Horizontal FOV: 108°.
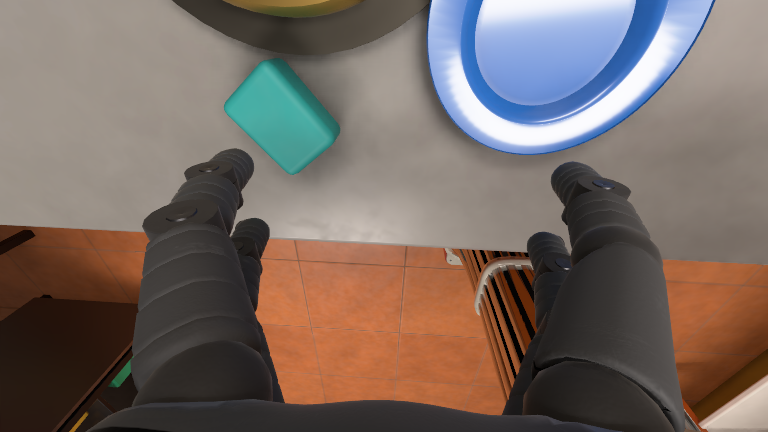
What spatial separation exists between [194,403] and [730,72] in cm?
38.4

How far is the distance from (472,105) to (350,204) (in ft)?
0.520

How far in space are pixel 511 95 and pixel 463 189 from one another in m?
0.097

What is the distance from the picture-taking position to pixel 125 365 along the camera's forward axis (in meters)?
1.627

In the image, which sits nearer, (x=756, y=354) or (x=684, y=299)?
(x=684, y=299)

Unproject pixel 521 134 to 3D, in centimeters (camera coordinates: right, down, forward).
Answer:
(11.9, -7.1, 24.3)

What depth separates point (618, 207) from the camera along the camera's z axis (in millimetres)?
84

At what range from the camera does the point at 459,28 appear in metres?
0.206

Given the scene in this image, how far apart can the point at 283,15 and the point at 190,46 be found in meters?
0.102

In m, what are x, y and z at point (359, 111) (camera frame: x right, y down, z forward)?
(-0.023, -0.097, 0.259)

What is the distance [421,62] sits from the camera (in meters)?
0.235

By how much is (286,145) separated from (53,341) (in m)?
2.344

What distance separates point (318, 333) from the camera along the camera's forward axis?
194.4 cm

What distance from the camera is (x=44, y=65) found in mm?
254

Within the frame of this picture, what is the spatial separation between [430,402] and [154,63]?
279.6 cm

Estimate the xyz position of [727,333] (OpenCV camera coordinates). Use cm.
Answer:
(208.4, 71.3, 170.3)

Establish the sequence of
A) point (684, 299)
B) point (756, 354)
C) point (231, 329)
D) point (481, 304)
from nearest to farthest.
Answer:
point (231, 329)
point (481, 304)
point (684, 299)
point (756, 354)

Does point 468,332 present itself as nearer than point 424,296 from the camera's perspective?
No

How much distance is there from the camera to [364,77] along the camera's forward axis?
244 mm

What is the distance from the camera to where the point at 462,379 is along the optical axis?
2153mm

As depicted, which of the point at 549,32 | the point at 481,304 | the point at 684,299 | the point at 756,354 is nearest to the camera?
the point at 549,32

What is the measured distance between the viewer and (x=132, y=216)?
13.43 inches
